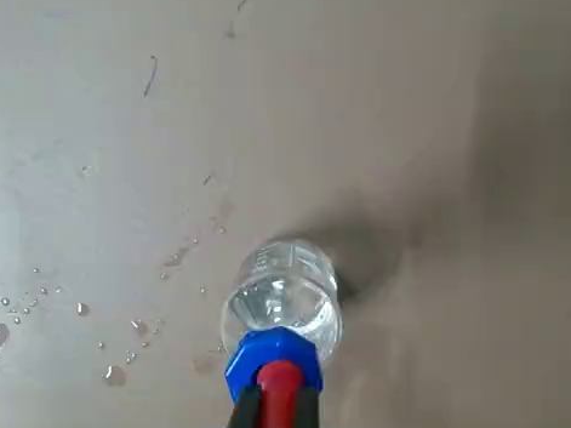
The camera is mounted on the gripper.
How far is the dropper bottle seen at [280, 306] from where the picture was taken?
19.8 cm

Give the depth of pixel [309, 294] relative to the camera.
21.0 cm

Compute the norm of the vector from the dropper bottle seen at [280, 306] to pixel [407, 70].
13.7 cm

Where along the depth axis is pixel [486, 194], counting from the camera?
25.4 cm

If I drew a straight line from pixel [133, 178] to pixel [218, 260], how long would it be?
6.4 cm

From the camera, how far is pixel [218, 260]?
26.8 cm

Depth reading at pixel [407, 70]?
24.2 cm

